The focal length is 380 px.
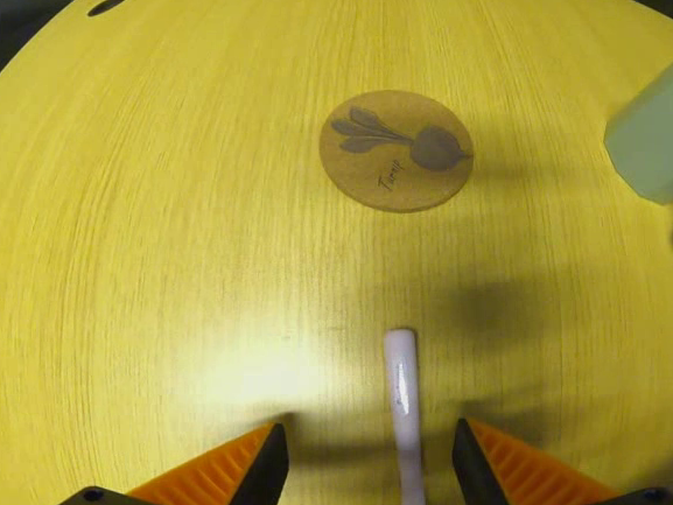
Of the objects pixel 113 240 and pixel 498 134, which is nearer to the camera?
pixel 113 240

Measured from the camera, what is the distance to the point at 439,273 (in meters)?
0.17

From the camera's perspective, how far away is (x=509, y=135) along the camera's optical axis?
200 mm

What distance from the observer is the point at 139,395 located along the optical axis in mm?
154

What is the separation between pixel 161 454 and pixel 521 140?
0.28 m

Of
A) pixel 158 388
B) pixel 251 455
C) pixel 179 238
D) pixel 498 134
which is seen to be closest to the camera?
pixel 251 455

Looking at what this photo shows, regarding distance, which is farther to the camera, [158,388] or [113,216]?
[113,216]

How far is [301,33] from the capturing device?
0.23 metres

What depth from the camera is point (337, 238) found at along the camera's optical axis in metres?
0.18

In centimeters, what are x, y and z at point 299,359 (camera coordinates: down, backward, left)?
(5.4, -16.0, 1.7)

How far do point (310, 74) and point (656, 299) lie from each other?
0.887 feet

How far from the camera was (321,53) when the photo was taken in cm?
22.0

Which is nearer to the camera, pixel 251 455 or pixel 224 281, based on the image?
pixel 251 455

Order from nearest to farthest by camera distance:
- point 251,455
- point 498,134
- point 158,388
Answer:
point 251,455
point 158,388
point 498,134

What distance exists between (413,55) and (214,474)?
0.28 meters

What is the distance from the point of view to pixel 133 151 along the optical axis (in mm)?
196

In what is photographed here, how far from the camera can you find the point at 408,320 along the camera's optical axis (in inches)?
6.52

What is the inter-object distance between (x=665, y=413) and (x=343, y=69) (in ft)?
1.06

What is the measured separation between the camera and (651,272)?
6.78 inches

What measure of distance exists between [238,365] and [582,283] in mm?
184

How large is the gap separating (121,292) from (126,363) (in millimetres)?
41

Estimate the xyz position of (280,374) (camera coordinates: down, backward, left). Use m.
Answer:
(0.062, -0.158, 0.026)

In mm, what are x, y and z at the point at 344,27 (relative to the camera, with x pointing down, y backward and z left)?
(-190, -230, -1)
